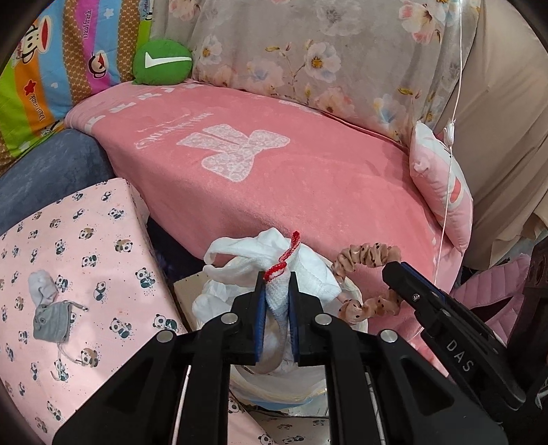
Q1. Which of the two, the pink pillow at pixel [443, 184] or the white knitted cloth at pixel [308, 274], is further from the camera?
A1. the pink pillow

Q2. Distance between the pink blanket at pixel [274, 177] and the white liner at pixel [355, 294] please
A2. approximately 27.6 cm

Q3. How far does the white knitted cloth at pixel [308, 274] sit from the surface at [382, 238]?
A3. approximately 31.4 cm

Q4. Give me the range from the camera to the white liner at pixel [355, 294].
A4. approximately 31.4 cm

